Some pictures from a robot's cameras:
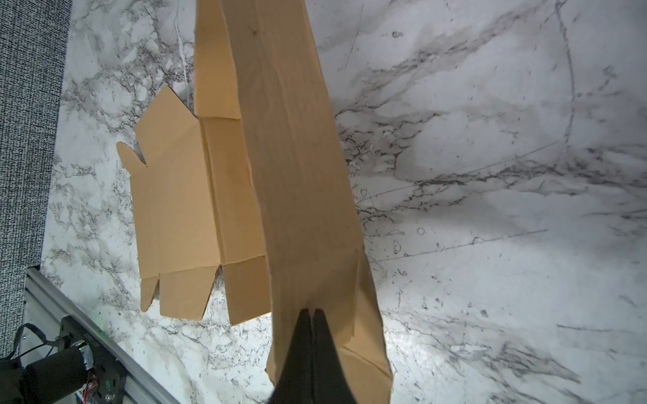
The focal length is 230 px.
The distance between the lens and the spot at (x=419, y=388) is 17.5 cm.
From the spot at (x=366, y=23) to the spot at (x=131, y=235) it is 40.8 cm.
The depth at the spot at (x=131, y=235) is 34.5 cm.
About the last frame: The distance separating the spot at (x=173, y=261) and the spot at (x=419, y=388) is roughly 28.0 cm.
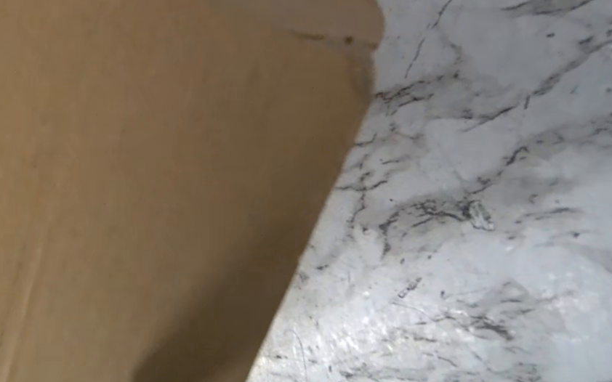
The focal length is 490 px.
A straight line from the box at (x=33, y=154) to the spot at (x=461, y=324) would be 14.4 cm long.
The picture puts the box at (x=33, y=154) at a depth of 9.6 cm.
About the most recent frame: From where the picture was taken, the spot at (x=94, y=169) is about 9.0 cm away.
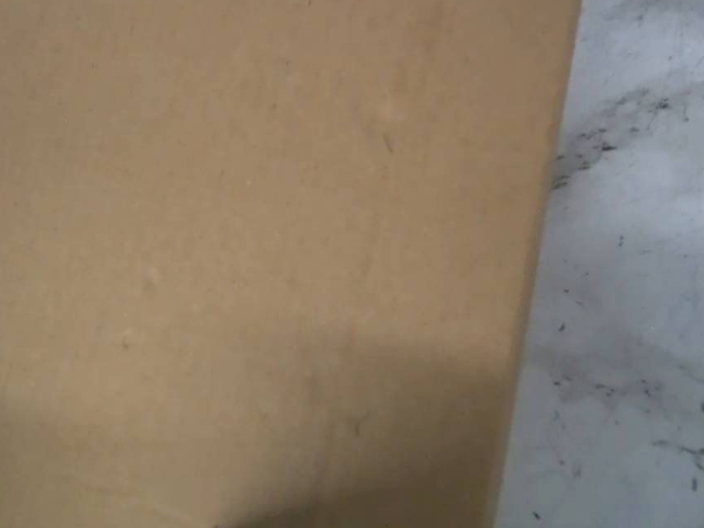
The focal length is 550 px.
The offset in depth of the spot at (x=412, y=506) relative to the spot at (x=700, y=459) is -2.4 cm.
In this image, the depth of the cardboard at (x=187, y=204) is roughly 11.6 cm.
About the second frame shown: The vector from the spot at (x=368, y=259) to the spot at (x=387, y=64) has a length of 6.2 cm.
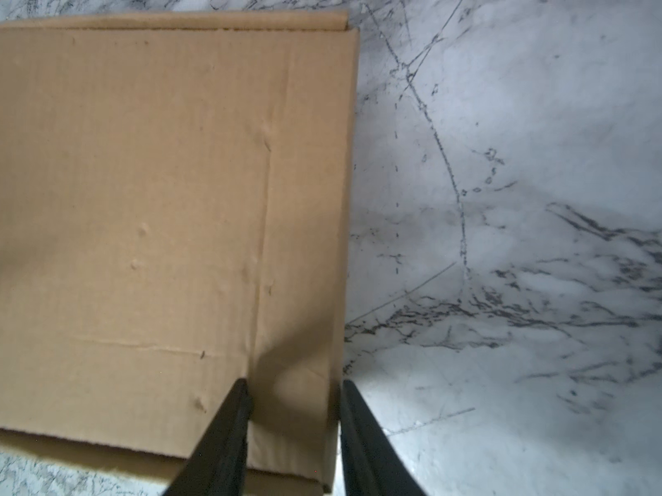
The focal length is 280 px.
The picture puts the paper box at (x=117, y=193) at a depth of 9.9 cm.
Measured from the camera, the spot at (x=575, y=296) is 11.1 cm away.
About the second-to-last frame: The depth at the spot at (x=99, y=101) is 13.4 cm.
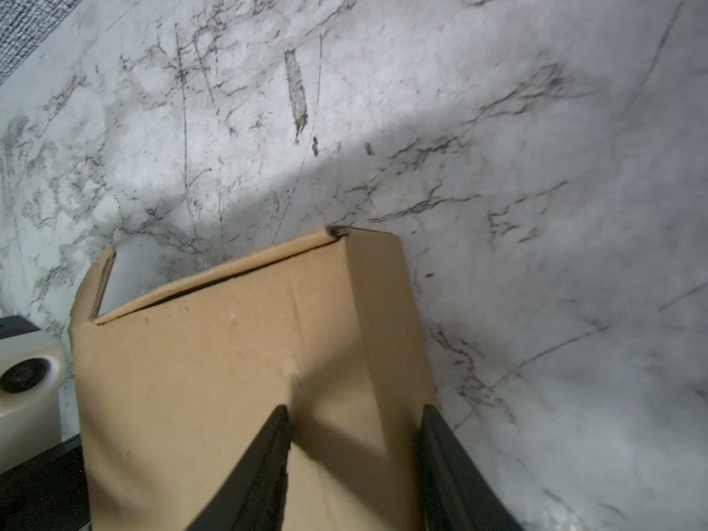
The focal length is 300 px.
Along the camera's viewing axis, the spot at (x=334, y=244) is 8.5 cm out.
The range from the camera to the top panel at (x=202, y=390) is 11.6 cm.
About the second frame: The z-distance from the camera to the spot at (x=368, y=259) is 18.0 cm.
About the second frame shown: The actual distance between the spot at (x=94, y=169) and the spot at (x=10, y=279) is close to 3.5 cm.
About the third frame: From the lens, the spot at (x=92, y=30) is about 14.3 cm away.
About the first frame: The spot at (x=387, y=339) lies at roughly 18.6 cm from the camera.
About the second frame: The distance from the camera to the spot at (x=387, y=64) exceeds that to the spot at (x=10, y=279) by 6.9 cm.
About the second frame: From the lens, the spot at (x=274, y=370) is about 19.2 cm away.
